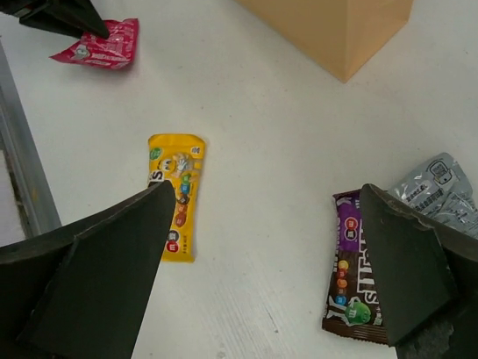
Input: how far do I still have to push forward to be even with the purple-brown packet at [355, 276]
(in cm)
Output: 2.5
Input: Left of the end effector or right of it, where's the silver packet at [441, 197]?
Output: right
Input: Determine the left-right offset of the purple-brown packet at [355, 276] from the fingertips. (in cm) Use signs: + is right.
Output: 7.2
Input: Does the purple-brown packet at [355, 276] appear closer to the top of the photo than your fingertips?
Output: no
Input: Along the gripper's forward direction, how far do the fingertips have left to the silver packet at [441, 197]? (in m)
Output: 0.084
